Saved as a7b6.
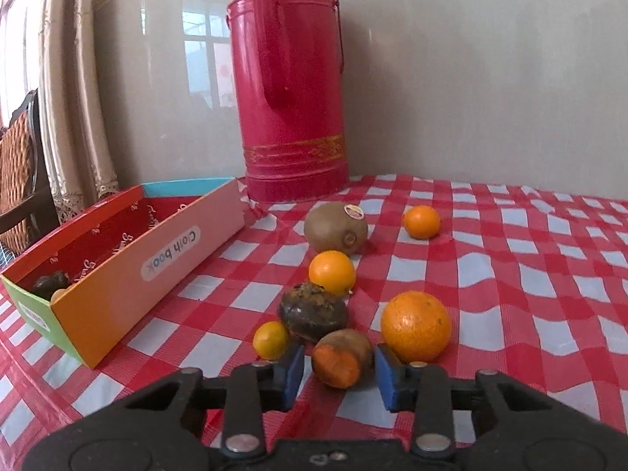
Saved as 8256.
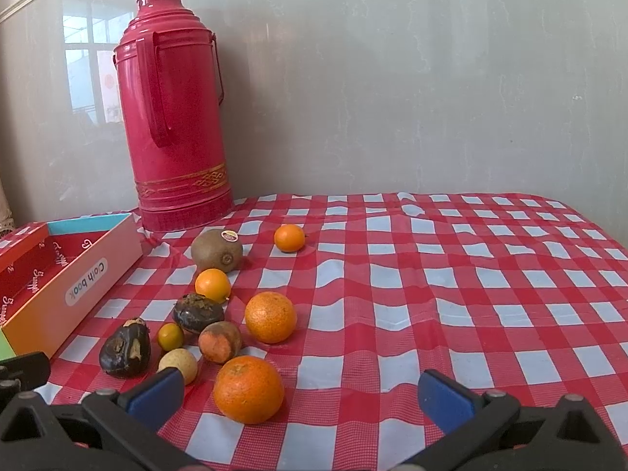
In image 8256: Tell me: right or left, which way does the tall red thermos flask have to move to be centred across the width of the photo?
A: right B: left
A: right
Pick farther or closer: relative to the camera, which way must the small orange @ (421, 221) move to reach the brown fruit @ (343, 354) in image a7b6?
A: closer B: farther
A: closer
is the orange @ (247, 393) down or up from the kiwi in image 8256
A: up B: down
B: down
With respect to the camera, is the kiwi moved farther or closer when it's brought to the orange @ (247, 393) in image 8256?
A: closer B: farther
A: closer
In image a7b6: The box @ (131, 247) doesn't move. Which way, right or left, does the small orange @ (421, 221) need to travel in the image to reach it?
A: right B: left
B: left
